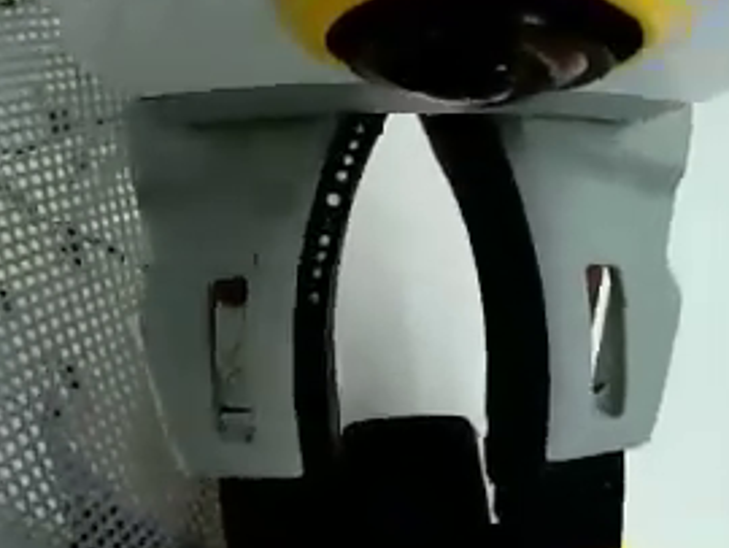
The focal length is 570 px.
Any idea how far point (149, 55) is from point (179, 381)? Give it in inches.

approx 2.2 in

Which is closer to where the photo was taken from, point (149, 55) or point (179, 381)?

Should be point (149, 55).

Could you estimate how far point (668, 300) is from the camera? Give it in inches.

Roughly 3.3 in from the viewpoint.

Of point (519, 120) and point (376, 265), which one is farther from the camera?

Point (376, 265) is farther.

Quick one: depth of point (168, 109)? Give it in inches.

It's 2.9 in away.

